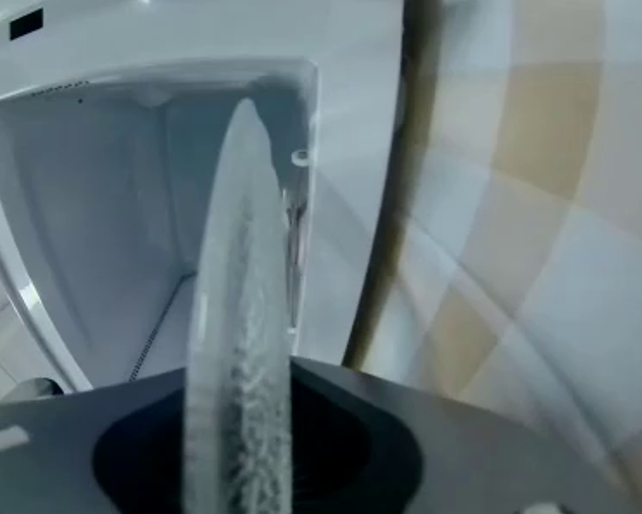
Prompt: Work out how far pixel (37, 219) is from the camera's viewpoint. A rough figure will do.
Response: 0.11m

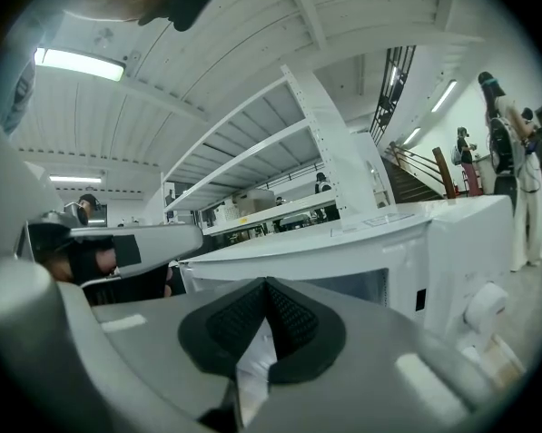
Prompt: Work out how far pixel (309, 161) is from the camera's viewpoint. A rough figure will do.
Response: 1.20m

